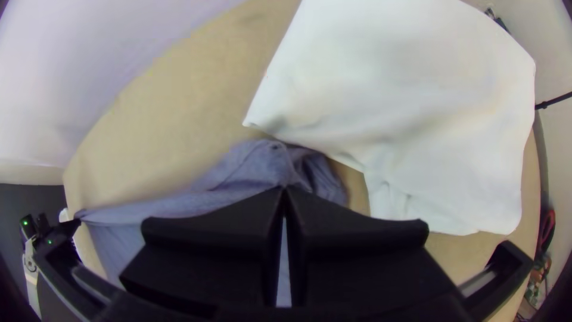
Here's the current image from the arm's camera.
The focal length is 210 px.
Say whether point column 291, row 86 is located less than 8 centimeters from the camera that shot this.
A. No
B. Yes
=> A.
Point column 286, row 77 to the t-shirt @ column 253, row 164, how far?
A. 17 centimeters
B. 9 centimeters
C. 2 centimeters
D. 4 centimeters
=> B.
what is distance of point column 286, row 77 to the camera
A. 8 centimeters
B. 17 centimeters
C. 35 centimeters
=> B.
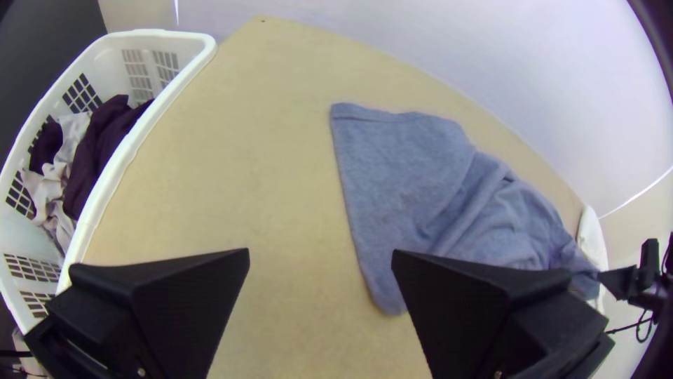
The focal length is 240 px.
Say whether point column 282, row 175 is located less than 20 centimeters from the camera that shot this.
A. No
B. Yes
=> A.
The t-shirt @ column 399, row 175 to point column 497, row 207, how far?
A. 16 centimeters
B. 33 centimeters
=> A.
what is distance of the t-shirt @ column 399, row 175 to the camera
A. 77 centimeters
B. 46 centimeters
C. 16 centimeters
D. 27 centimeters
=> D.
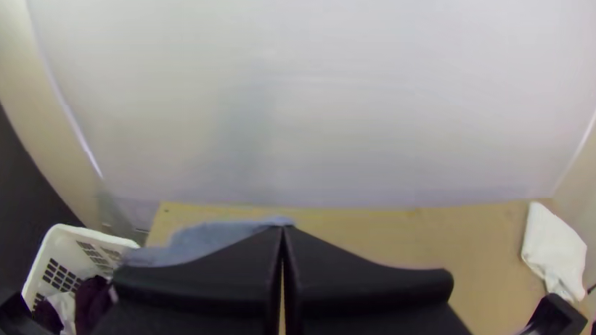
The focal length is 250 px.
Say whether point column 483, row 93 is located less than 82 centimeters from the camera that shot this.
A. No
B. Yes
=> B.
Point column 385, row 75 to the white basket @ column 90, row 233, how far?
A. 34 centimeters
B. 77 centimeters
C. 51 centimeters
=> B.
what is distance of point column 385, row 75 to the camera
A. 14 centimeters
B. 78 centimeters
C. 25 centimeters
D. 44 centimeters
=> D.
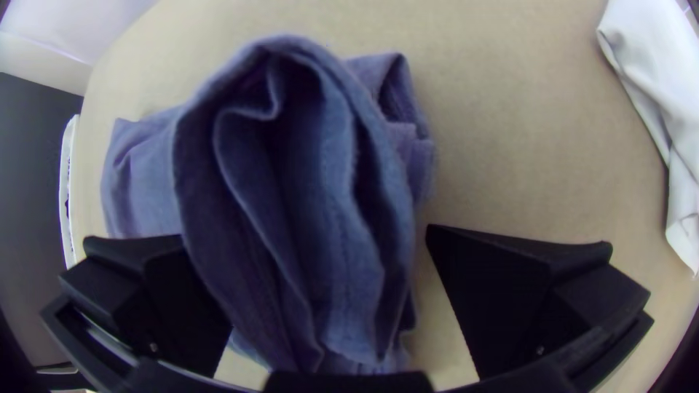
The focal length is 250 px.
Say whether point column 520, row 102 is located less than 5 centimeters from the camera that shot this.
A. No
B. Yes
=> A.
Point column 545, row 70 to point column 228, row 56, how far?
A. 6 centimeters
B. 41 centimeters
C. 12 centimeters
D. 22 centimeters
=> D.
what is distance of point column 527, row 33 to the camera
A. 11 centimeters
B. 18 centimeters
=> A.
